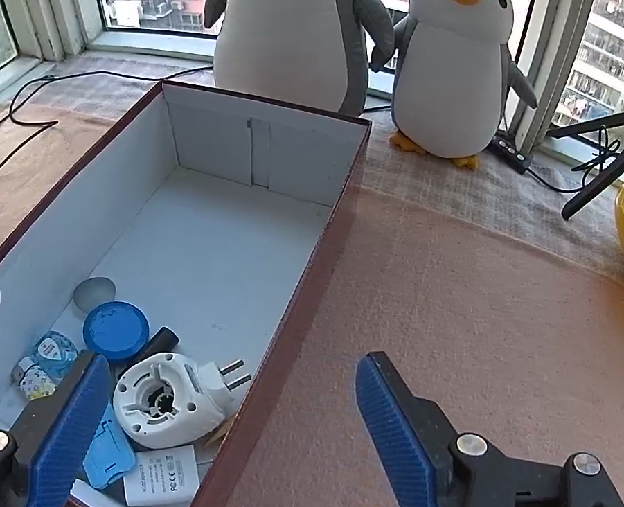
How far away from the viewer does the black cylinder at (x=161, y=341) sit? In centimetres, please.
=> 28.5
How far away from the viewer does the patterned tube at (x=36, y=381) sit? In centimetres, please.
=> 24.7
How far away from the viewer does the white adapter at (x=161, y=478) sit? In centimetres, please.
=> 21.7
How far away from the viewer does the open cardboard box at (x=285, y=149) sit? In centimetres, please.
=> 36.0
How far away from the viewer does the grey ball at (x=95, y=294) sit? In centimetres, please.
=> 31.0
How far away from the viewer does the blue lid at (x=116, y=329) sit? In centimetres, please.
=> 28.1
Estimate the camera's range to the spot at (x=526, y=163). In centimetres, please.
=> 46.2
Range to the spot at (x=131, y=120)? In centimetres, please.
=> 31.5
